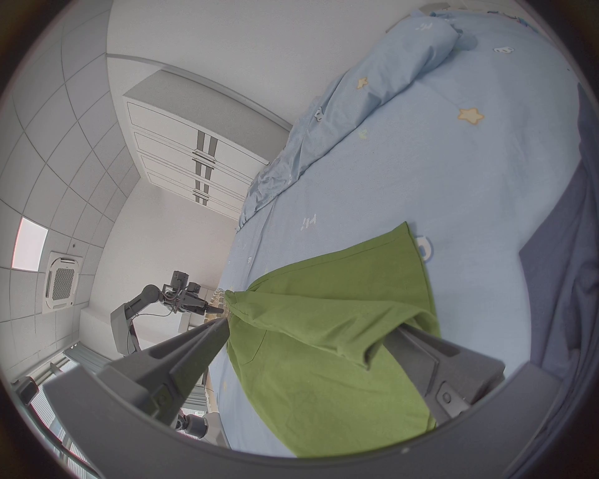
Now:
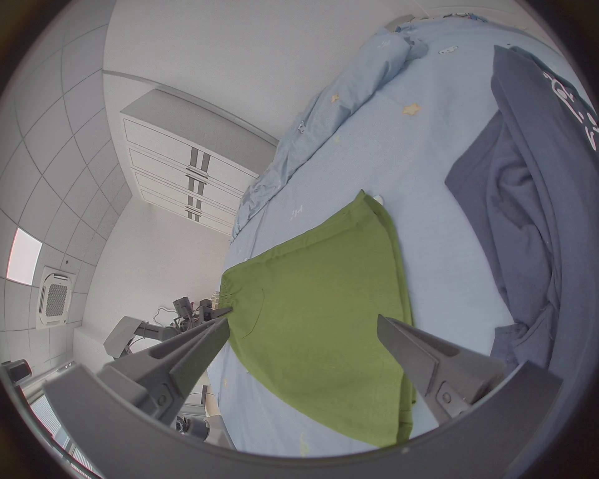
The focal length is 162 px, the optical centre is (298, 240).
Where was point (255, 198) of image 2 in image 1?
[263, 190]
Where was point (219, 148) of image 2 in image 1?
[227, 131]
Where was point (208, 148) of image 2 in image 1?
[216, 132]
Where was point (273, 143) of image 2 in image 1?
[286, 128]
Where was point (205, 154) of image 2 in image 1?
[212, 138]
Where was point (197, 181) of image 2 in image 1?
[204, 165]
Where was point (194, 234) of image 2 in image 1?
[201, 217]
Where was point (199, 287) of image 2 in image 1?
[205, 270]
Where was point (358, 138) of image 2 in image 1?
[394, 139]
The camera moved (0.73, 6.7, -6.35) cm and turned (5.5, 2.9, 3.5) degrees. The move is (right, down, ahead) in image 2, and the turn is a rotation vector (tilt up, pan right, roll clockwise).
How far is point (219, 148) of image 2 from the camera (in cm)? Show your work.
Same point in image 1: (227, 131)
Lens distortion: too large to triangulate
Estimated depth ≈ 119.7 cm
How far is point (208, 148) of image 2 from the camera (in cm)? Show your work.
Same point in image 1: (216, 132)
Lens distortion: too large to triangulate
Estimated depth ≈ 114.0 cm
